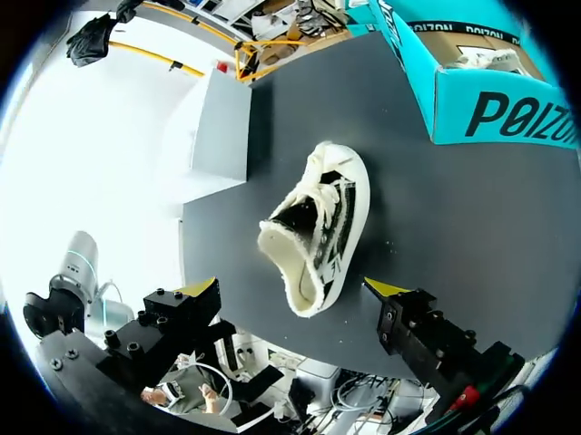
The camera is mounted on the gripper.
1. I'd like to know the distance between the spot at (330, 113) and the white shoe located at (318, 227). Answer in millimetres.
226 mm
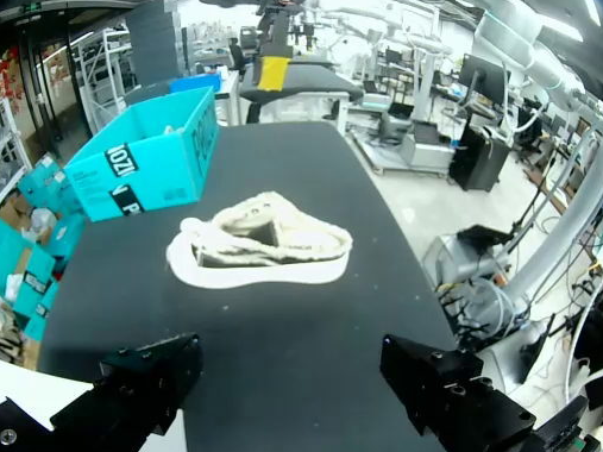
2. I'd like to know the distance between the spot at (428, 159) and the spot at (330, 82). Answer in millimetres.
1079 mm
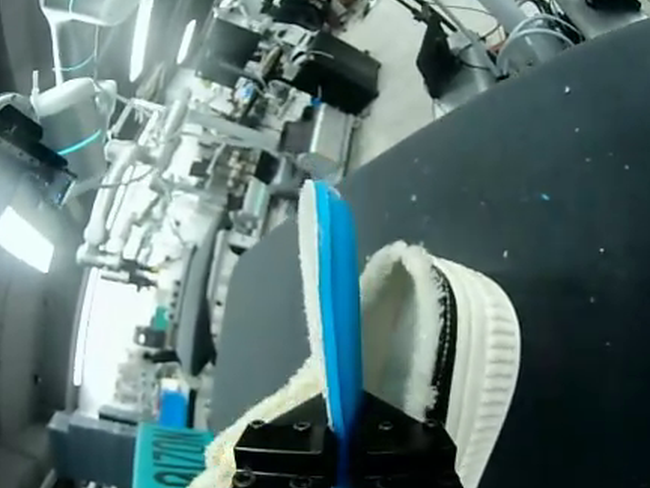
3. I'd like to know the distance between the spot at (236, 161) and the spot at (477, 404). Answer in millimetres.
4154 mm
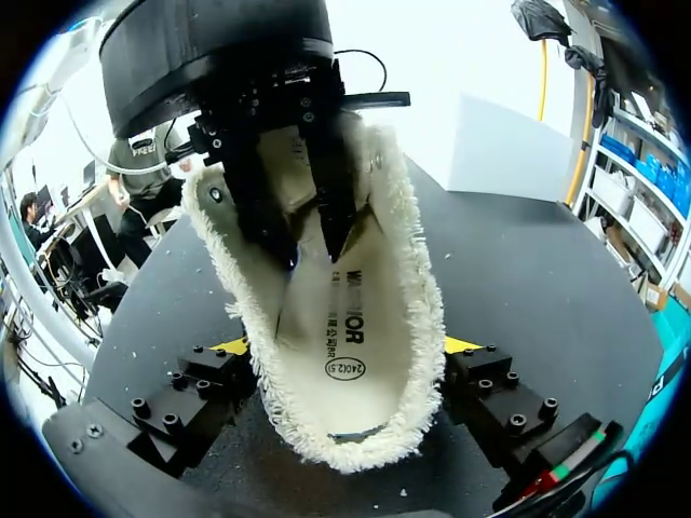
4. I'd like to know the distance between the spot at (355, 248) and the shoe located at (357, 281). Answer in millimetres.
25 mm
